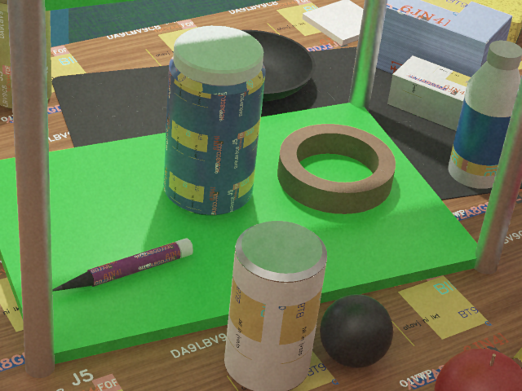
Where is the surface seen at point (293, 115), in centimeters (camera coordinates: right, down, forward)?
(3.2, -8.0, 117.3)

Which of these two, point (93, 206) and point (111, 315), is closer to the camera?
point (111, 315)

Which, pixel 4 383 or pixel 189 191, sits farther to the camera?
pixel 189 191

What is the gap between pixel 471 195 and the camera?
1.114 metres

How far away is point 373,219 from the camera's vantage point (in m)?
1.052

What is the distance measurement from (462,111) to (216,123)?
0.260 metres

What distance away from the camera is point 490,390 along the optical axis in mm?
836

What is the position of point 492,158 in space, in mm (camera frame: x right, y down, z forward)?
(215, -35, 1101)

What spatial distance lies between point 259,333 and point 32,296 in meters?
0.164

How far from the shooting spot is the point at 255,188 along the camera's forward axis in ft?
3.521

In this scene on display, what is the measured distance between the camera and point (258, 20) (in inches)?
52.81

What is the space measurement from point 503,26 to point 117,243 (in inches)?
19.25

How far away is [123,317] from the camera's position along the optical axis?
36.51 inches

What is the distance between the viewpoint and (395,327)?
0.964 m

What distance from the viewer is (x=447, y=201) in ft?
3.624

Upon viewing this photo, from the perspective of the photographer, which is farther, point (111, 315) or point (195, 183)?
point (195, 183)

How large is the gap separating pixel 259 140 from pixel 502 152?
0.265 metres

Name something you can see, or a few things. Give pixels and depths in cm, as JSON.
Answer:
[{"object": "jar", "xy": [213, 120], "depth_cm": 96.7}, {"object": "marker", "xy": [130, 265], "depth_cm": 95.7}]
